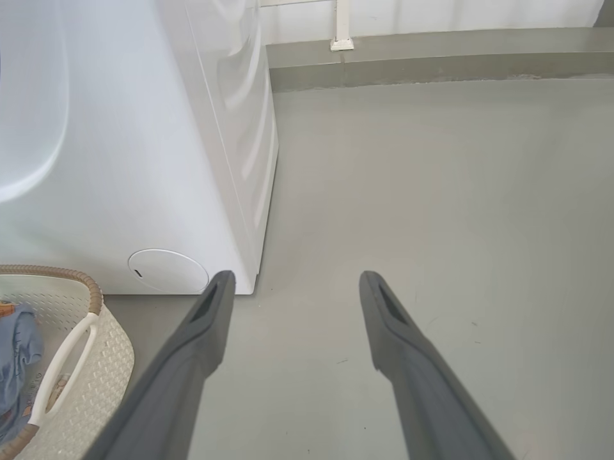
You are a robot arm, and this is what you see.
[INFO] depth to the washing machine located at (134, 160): 0.272m.
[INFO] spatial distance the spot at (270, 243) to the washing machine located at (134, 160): 0.286m.
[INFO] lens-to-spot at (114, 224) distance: 0.337m.
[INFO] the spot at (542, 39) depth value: 0.895m.
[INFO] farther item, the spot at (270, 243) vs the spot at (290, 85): The spot at (290, 85).
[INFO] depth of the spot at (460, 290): 0.452m.
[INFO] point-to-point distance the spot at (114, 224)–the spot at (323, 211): 0.343m.
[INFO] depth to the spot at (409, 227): 0.535m.
